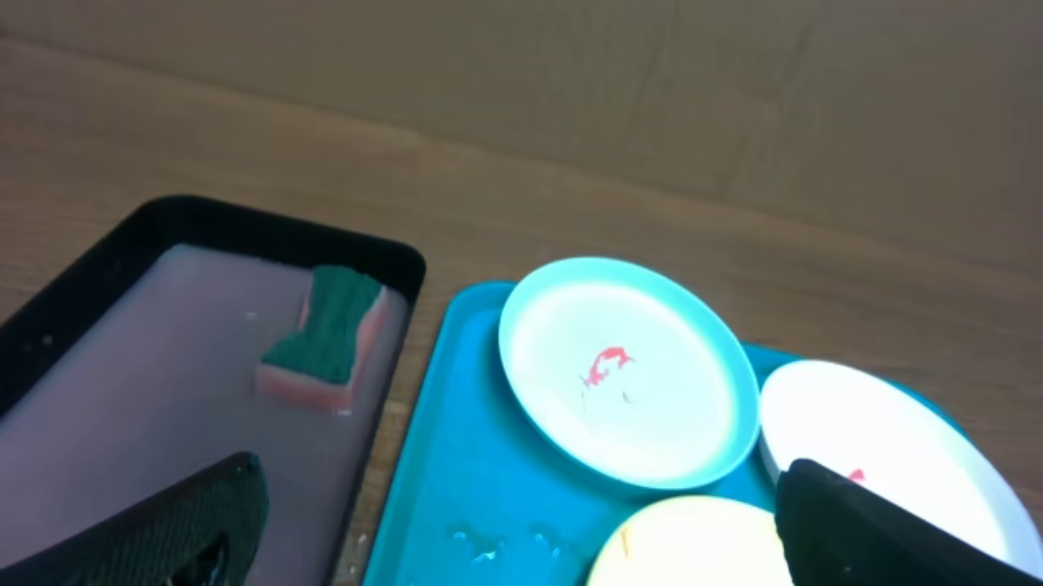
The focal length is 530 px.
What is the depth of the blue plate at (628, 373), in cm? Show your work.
True span ≈ 18.7 cm
Edges: (504, 310), (754, 436)
Span in pixels = √((754 − 504)² + (436 − 310)²) = 280 px
Distance = focal length × true span ÷ span in pixels = 530 × 18.7 ÷ 280 = 35.4 cm
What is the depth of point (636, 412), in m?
0.353
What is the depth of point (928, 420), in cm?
40.2
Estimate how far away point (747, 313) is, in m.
0.482
